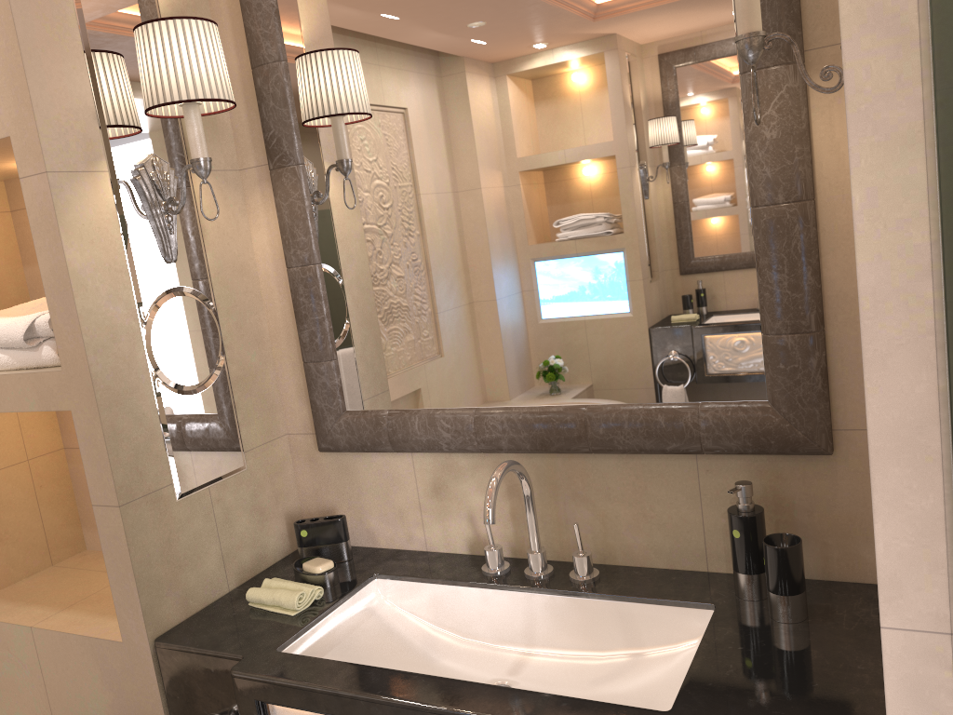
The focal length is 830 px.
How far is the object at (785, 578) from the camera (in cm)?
138.7
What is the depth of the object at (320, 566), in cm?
180.7
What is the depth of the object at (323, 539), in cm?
191.8
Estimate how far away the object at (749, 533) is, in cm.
147.3
